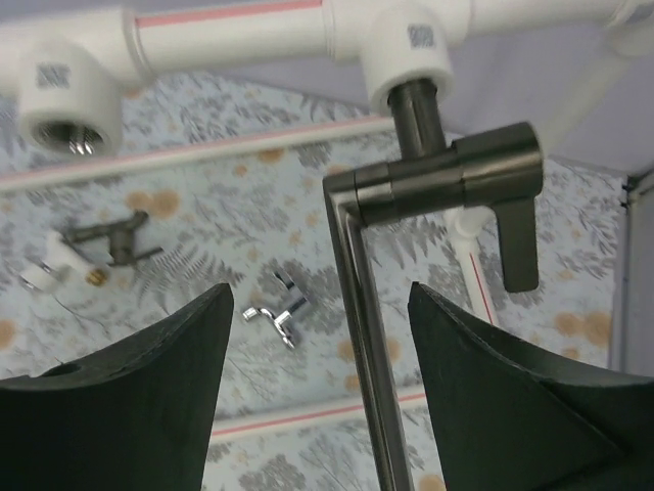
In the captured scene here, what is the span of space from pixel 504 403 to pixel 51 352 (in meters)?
0.590

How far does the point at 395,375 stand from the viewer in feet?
1.617

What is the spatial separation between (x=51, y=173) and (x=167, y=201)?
183mm

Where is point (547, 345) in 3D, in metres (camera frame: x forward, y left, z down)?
(0.503, -0.281, 0.124)

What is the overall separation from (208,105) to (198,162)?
0.334ft

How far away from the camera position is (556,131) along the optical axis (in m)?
0.289

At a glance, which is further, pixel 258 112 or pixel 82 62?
pixel 258 112

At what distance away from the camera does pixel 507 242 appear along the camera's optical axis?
17.1 cm

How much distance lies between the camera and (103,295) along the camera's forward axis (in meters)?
0.532

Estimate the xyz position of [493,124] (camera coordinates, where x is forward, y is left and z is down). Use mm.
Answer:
(583, -246, -179)

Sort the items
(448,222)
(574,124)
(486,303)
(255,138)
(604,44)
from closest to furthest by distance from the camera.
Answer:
(604,44) < (574,124) < (486,303) < (448,222) < (255,138)

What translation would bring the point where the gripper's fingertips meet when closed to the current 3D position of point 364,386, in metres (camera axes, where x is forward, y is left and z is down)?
(0.024, -0.019, 0.043)

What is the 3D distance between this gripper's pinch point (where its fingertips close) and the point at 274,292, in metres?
0.389

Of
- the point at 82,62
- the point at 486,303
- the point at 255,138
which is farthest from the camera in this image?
the point at 255,138

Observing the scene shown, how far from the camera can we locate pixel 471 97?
0.552m

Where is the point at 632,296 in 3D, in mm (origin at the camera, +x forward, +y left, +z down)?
(551, -427, 68)

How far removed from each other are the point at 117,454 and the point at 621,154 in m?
0.695

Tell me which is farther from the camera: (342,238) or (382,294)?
(382,294)

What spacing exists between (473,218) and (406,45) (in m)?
0.364

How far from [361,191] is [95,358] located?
10.9cm

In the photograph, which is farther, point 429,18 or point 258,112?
point 258,112

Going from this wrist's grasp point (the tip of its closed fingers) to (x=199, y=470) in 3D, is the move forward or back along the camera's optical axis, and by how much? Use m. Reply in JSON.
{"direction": "back", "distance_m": 0.039}

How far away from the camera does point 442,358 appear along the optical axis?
0.357 ft

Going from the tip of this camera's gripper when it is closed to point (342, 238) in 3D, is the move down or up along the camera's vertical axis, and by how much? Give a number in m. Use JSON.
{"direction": "up", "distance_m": 0.021}

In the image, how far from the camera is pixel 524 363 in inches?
3.00

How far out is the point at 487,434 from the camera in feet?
0.262

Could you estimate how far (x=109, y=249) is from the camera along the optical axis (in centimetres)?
53.0
